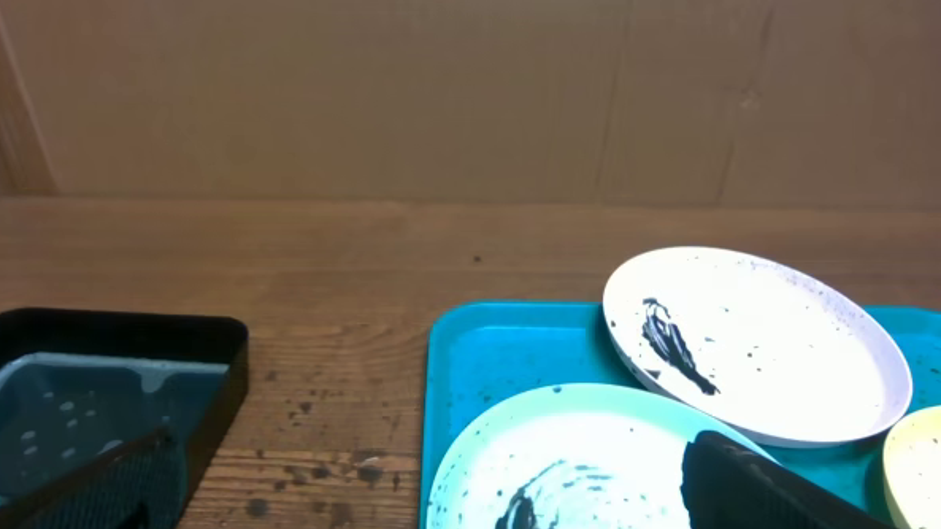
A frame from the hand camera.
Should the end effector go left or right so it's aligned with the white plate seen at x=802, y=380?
right
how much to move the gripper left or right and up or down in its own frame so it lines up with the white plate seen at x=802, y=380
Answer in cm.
24.2 right, 14.0 down
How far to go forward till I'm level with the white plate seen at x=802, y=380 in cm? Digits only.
20.0
